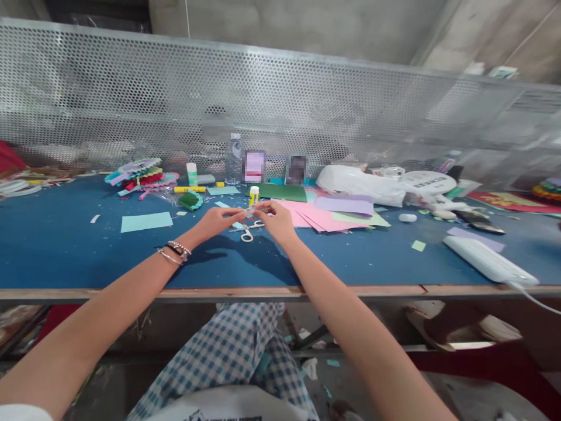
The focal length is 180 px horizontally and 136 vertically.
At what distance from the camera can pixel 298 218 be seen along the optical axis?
0.533 metres

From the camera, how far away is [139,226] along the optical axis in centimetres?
37.8

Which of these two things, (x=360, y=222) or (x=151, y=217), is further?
(x=360, y=222)

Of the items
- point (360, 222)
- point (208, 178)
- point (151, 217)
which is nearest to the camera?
point (151, 217)

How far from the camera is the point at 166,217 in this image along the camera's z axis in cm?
42.7

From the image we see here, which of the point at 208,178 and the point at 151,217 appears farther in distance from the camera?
the point at 208,178

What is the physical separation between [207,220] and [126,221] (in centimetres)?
24.4

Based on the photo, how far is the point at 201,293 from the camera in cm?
27.6

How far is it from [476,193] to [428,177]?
457 mm

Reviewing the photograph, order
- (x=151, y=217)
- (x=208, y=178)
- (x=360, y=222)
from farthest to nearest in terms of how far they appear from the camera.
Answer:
1. (x=208, y=178)
2. (x=360, y=222)
3. (x=151, y=217)

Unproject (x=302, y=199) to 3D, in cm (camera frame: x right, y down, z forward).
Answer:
(7.1, -5.3, 66.4)

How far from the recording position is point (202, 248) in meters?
0.364

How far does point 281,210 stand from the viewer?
36.7 cm

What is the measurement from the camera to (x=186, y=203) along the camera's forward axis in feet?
1.606

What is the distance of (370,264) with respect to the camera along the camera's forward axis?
42.5 centimetres

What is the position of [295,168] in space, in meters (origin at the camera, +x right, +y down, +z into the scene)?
(0.054, -0.225, 0.759)

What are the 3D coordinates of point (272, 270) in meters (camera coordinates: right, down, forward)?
(-0.018, 0.148, 0.341)

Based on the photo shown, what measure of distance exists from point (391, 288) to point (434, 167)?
2.499 ft

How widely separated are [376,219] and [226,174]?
54.5 cm

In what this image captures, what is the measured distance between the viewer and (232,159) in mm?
673

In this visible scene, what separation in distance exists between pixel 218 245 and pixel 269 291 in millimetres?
156

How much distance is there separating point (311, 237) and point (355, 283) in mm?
147
